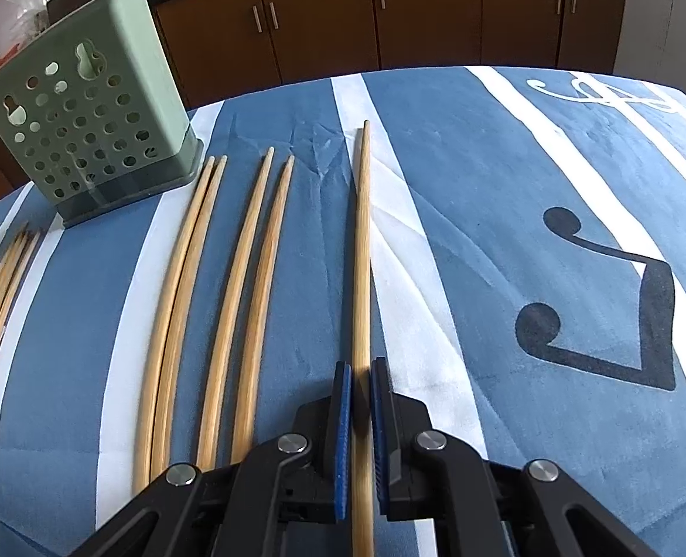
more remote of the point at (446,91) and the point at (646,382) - The point at (446,91).
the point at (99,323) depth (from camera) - 16.9 cm.
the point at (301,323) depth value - 15.3 cm.
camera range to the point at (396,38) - 115.0 cm.
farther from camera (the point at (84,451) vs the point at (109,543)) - The point at (84,451).
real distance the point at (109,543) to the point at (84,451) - 11.6 cm.
